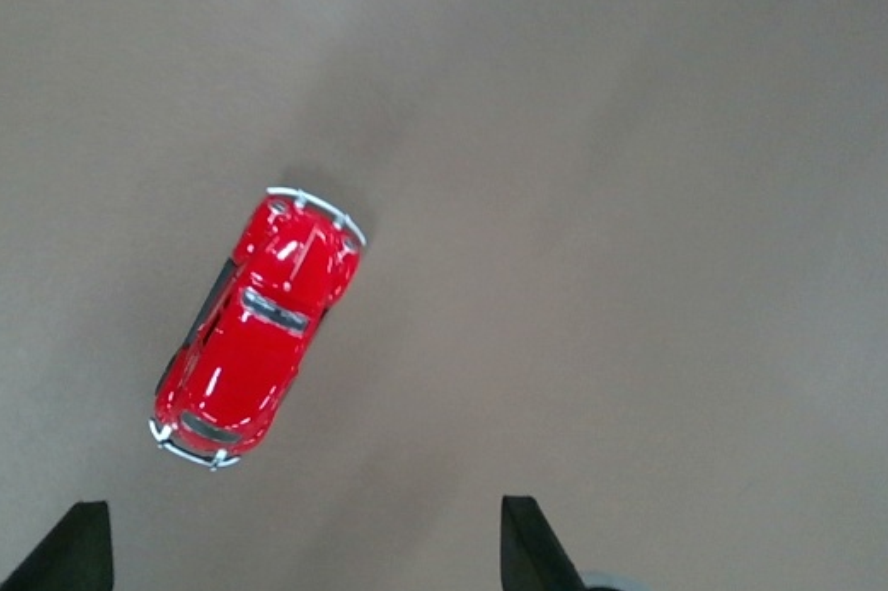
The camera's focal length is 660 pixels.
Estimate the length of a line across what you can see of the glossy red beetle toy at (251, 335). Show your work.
True size ≈ 11.9 cm
Endpoints: (185, 456), (326, 201)
Size in pixels = √((326 − 185)² + (456 − 201)²) = 291 px
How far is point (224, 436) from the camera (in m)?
0.249
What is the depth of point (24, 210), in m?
0.249
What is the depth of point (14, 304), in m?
0.255
